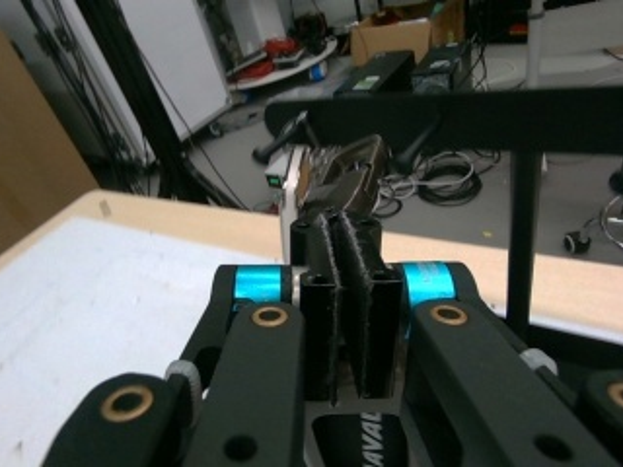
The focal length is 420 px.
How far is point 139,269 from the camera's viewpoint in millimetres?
468

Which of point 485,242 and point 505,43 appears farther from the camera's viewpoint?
point 505,43

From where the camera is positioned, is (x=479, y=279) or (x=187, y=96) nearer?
(x=479, y=279)

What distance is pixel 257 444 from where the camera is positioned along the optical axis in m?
0.047

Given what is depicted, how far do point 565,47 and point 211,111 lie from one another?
178.1cm

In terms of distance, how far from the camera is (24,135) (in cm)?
160.4

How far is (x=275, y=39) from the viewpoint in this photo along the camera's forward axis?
2621mm

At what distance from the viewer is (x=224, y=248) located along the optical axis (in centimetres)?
48.8

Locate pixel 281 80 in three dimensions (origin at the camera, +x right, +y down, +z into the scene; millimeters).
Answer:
(-191, -955, 2634)

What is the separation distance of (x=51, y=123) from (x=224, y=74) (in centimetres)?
114.4

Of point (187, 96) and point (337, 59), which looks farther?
point (337, 59)

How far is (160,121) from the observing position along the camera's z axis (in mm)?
1309

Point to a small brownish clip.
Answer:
(347, 170)

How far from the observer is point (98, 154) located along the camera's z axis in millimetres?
1956

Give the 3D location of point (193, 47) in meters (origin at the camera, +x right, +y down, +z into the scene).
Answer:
(-0.661, -1.041, 2.327)

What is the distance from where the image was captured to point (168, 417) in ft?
0.168

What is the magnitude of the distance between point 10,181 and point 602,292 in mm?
1905

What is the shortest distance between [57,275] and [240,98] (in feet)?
7.563
